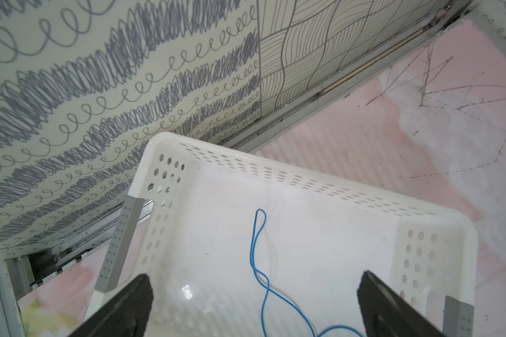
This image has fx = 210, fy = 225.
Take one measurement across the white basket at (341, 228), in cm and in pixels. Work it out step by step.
Real size ≈ 30.5 cm
Opposite edges: (140, 246), (477, 246)
Size in the image = 477 − 140 = 337 px
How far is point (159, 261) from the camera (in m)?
0.253
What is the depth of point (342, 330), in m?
0.228
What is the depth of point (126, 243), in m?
0.199
